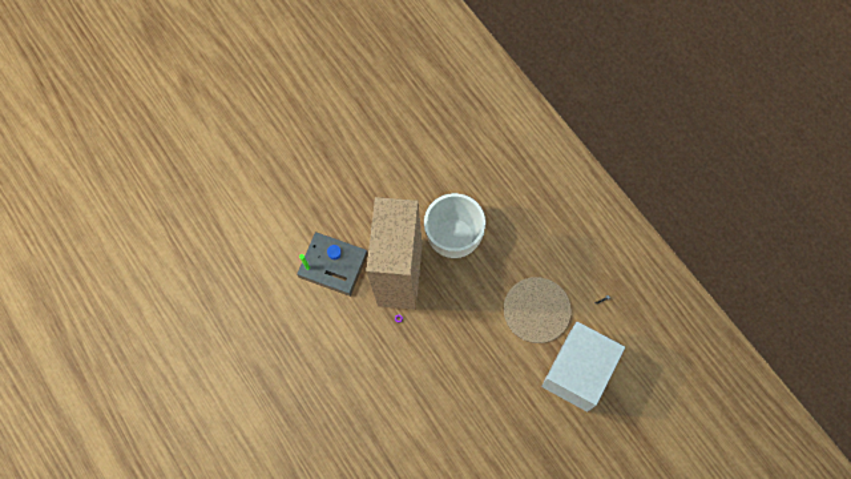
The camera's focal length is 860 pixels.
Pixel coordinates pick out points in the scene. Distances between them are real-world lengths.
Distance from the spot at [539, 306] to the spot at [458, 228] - 0.160 meters
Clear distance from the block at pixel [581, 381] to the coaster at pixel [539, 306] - 0.007 meters
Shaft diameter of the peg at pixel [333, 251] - 0.019 meters
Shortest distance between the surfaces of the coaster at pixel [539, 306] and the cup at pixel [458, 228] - 0.075 meters
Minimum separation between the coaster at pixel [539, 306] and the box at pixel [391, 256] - 0.121 meters
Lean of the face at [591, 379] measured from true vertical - 90 degrees
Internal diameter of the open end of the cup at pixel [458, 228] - 0.075 meters
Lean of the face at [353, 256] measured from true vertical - 90 degrees
